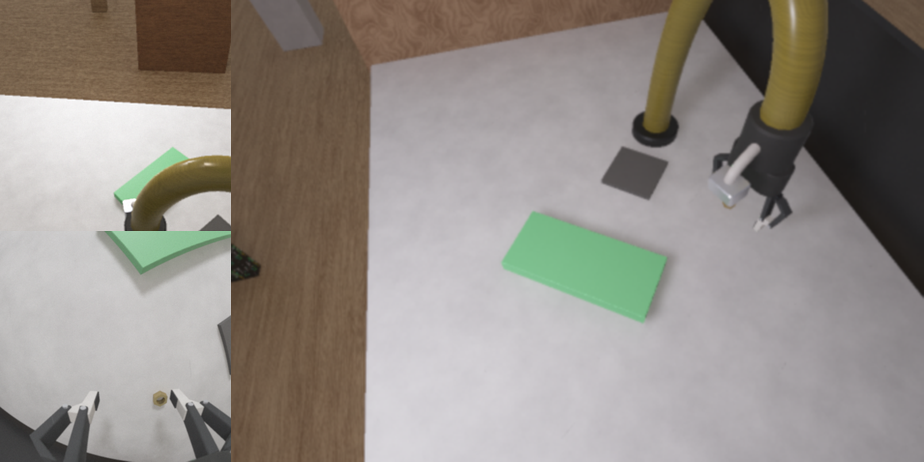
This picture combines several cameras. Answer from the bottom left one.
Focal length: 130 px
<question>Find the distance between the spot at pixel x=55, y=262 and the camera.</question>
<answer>The camera's distance to the spot at pixel x=55, y=262 comes out to 145 millimetres.</answer>
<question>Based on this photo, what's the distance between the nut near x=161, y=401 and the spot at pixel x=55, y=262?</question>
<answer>The 3D distance between the nut near x=161, y=401 and the spot at pixel x=55, y=262 comes to 252 millimetres.</answer>
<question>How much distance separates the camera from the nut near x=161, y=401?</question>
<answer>The camera sees the nut near x=161, y=401 at a depth of 169 millimetres.</answer>
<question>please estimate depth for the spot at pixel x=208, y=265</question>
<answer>In camera coordinates, the spot at pixel x=208, y=265 has a depth of 128 millimetres.</answer>
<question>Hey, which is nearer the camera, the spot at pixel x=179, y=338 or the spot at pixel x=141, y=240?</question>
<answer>Between the spot at pixel x=179, y=338 and the spot at pixel x=141, y=240, the one closer to the camera is the spot at pixel x=141, y=240.</answer>
